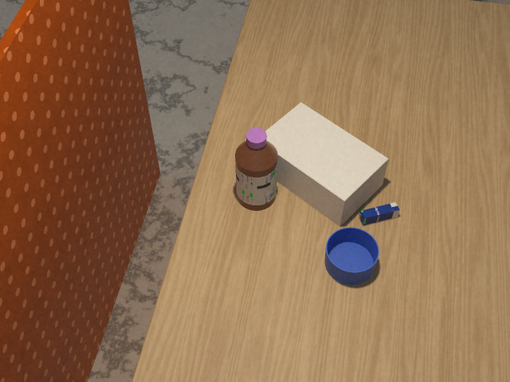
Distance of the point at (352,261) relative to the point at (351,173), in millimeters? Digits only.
134
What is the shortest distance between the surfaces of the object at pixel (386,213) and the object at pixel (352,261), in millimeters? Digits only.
34
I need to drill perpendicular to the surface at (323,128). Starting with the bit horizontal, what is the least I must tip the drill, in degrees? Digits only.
90
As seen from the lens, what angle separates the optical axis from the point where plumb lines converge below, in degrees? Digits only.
37
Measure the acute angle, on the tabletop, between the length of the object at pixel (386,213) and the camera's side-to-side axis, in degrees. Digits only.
17
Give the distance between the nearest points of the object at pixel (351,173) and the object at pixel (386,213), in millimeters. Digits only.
11
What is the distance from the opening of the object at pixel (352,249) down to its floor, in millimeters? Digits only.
37
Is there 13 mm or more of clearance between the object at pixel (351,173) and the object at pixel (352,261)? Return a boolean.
true
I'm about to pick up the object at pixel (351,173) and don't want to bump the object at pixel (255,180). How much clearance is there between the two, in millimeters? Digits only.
11
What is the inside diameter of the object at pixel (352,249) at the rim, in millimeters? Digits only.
74
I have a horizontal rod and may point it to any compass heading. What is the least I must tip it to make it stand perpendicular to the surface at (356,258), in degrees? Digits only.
90
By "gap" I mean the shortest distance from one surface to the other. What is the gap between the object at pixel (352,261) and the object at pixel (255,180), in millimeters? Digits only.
119
